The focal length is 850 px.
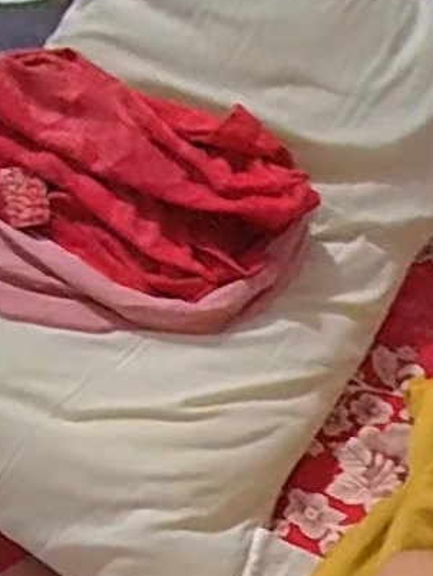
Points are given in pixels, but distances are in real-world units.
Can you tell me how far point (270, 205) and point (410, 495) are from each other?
25.0 centimetres

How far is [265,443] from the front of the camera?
663 millimetres

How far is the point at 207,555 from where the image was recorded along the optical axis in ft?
2.068

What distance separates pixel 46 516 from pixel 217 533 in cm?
13.0

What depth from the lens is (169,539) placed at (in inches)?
24.23

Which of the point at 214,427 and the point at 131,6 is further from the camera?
the point at 131,6

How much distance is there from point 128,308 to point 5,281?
0.360ft

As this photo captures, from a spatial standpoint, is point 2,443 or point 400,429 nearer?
point 2,443

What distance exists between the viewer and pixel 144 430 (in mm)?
641

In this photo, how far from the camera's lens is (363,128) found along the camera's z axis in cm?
75.7

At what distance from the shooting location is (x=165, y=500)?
62.2 cm

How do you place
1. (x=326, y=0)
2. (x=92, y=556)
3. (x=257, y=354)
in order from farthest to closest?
(x=326, y=0) > (x=257, y=354) > (x=92, y=556)

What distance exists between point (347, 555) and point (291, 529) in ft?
0.278

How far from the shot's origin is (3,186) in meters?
0.697

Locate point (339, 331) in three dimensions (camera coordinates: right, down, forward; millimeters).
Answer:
(106, 38, 740)

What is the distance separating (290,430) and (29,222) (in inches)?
10.88

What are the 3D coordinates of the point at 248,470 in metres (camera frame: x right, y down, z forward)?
(0.025, 0.142, 0.653)

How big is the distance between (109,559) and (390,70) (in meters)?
0.476

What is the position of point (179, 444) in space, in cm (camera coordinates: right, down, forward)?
(-2.8, 11.9, 63.6)

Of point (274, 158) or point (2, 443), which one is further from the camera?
point (274, 158)

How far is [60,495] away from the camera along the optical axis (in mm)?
627

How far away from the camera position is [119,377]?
658mm

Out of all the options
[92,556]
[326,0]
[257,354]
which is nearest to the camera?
[92,556]
